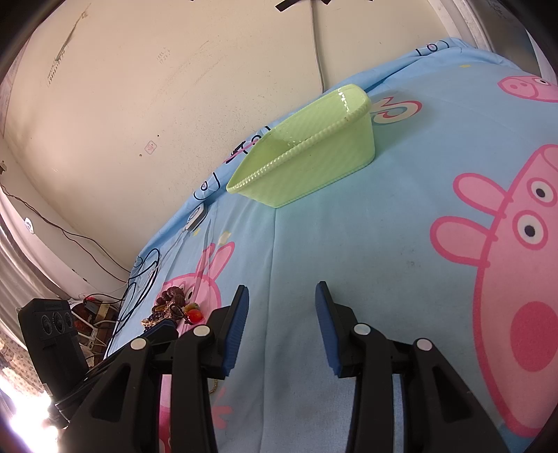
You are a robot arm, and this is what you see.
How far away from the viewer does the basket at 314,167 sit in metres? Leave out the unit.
0.18
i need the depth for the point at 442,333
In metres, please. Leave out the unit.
0.07
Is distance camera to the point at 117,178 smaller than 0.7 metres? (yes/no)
yes
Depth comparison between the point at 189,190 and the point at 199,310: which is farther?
point at 189,190
